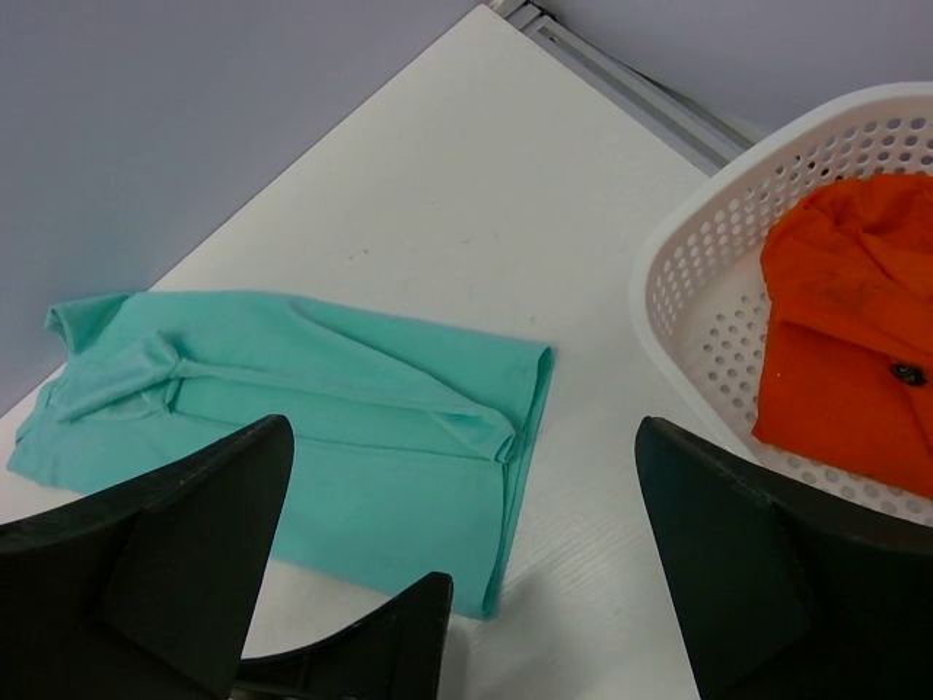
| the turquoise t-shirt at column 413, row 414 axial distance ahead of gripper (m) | 0.178 |
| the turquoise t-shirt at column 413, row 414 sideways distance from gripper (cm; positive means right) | -3.8 |
